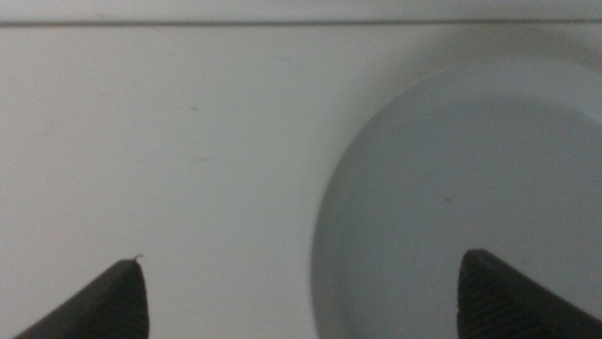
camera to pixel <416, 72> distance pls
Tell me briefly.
Somewhere near 24.2 centimeters.
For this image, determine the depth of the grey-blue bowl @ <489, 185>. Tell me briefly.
23.5 centimeters from the camera.
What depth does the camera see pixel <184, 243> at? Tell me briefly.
About 22.3 centimeters.
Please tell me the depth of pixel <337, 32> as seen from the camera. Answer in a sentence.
Pixel <337, 32> sits about 24.3 centimeters away.
